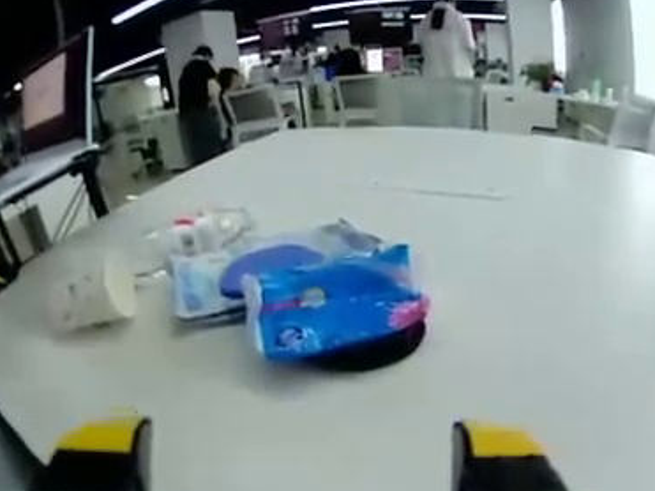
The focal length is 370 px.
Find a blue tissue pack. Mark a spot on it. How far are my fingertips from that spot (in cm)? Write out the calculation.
Where the fingertips would meet: at (325, 414), depth ≈ 12.8 cm
Blue tissue pack: at (332, 308), depth ≈ 27.6 cm
Forward = object depth - fingertip depth = 27.6 - 12.8 = 14.8 cm
Right of the fingertips ≈ 1.7 cm
Down from the fingertips ≈ -2.1 cm
Straight-line distance = √(forward² + right² + down²) = √(14.8² + 1.7² + (-2.1)²) = 15.0 cm
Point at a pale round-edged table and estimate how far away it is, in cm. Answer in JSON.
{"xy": [597, 294], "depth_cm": 27.6}
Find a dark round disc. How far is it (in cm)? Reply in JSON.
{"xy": [382, 348], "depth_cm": 26.1}
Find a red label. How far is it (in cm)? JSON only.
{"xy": [186, 219], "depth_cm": 42.8}
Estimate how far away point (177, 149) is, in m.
4.25
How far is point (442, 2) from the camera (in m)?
2.00
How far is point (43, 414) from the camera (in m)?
0.24
